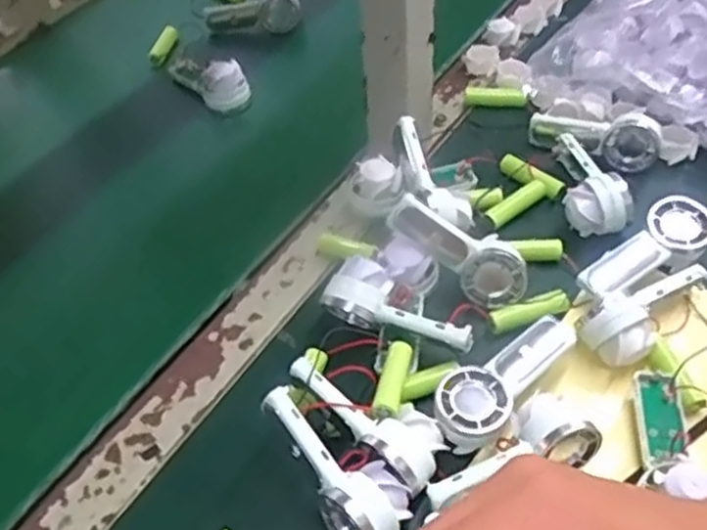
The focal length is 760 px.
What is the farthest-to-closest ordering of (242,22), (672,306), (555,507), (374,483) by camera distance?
(242,22)
(672,306)
(374,483)
(555,507)

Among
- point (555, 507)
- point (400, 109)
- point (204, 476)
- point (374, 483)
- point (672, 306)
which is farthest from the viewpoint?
point (400, 109)

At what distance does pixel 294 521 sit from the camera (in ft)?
1.286

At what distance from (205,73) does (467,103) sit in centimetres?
22.1

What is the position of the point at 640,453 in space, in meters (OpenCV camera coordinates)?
(0.154, 0.101, 0.404)

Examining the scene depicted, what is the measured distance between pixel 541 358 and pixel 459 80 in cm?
30.6

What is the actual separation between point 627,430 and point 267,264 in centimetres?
25.0

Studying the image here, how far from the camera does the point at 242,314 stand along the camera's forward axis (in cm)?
49.1

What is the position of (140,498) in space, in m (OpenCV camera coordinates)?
(-0.117, 0.128, 0.414)

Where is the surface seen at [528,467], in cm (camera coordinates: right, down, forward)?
(5.7, 6.6, 24.6)

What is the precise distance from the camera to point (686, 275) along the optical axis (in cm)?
46.0

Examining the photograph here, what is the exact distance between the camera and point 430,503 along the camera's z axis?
1.243 feet

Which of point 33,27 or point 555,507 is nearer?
point 555,507

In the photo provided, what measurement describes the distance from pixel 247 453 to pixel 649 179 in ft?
1.168

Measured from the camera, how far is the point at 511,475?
24.5 centimetres

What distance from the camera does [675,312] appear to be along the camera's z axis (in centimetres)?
46.8

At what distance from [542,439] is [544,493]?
163mm

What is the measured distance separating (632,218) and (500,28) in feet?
0.822

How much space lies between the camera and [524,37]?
66.4cm

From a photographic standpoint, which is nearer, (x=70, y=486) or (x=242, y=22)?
(x=70, y=486)

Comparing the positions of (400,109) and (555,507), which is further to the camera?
(400,109)

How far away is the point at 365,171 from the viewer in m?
0.512

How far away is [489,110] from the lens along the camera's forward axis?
60.1 cm
